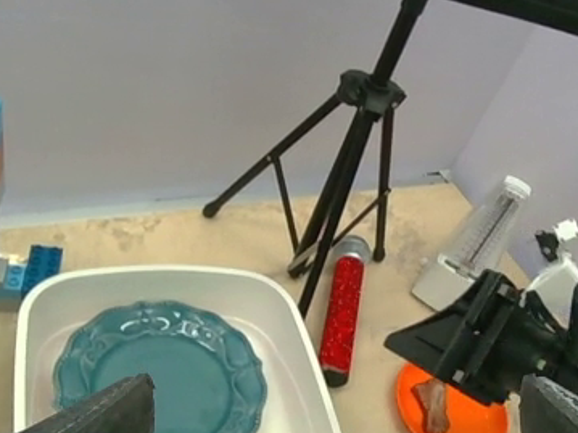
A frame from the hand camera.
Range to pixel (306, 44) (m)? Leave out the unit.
0.801
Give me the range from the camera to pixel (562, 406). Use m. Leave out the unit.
0.110
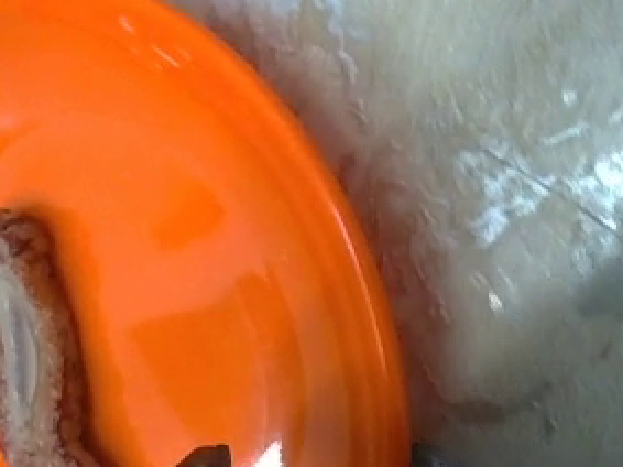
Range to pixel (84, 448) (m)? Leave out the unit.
0.183
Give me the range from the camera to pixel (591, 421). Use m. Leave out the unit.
0.130
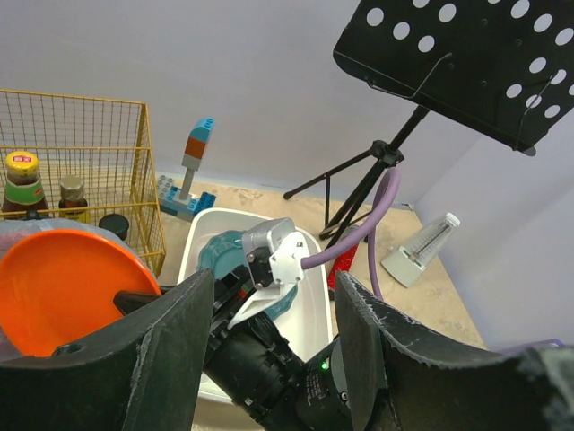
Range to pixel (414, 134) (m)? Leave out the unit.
0.923
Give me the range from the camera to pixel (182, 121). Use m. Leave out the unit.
0.740
